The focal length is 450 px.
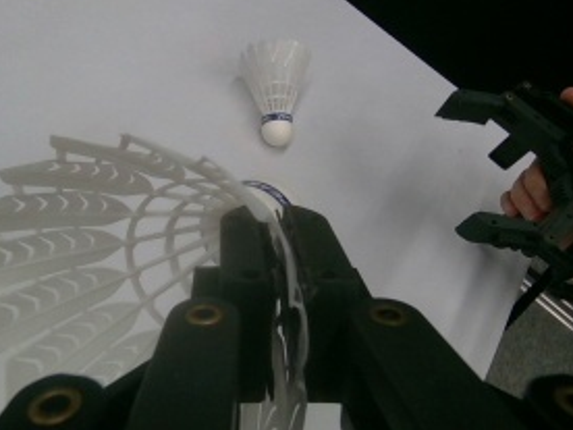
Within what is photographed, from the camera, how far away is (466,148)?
1.597 ft

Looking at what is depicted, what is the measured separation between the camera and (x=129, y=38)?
375 millimetres

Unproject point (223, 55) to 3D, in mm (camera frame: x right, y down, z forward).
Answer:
(-59, -147, 410)

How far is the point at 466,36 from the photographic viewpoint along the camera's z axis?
66.6 centimetres

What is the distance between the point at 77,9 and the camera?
0.365m

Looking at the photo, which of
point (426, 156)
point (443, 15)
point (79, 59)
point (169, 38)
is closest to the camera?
point (79, 59)

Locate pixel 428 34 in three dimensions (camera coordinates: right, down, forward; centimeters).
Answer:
(19.6, -25.4, 66.4)

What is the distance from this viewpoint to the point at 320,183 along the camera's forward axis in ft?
1.274

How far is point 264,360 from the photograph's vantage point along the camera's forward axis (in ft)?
0.267

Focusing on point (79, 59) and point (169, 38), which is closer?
point (79, 59)

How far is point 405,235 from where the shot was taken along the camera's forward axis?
40.1cm

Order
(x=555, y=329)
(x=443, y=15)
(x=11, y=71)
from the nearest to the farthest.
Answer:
(x=11, y=71) < (x=443, y=15) < (x=555, y=329)

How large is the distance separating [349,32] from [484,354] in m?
0.344

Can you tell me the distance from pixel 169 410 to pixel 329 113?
0.400 metres

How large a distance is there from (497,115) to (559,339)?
51.89 inches

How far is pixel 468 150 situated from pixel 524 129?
14.9 centimetres

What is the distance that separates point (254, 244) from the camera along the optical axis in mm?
96

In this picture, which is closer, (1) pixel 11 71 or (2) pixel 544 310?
(1) pixel 11 71

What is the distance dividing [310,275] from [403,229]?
1.093 feet

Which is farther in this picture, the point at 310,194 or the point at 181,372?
the point at 310,194

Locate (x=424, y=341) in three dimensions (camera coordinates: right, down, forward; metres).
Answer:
(0.020, 0.019, 0.069)

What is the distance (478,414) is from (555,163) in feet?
1.060

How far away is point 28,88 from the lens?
31.3 centimetres
